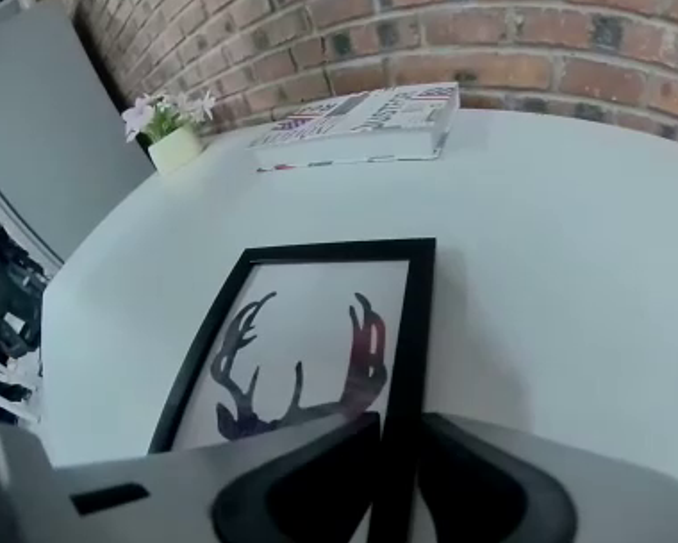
### For this image, determine the depth of the newspaper located at <359, 120>. In cm, please. No need to be exact.
Estimated at 30 cm.

### Distance of the point at <425, 270> from the lens (cm)? No need to be exact.
That's 16 cm.

### Report the depth value at the point at <577, 438>. In cm, please. No need to be exact.
It's 8 cm away.

### When you look at this picture and think about how far things are from the camera, which would you say is nearer, the point at <157, 375> or the point at <530, 217>?
Pretty sure it's the point at <530, 217>.

### Straight-line distance, the point at <227, 243> to the newspaper located at <359, 120> (cm)? No need to be exact.
~20 cm

### distance from camera to the point at <218, 167> (cm)? No need to be exact.
About 48 cm from the camera.

### is the point at <484, 333> behind the point at <227, 243> depth-wise
no

